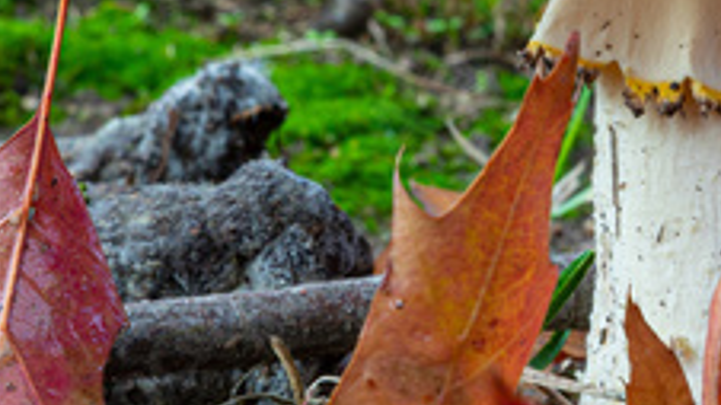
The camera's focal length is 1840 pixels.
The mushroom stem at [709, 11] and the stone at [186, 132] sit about 8.7 centimeters from each other.
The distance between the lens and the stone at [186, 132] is 27.1 centimeters.
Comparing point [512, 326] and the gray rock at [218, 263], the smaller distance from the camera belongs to point [512, 326].
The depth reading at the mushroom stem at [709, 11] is 23.1 centimeters.
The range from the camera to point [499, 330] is 18.2 centimeters.
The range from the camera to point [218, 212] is 23.8 centimeters.
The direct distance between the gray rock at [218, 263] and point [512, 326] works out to 6.7 centimeters.
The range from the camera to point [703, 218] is 23.5 centimeters.
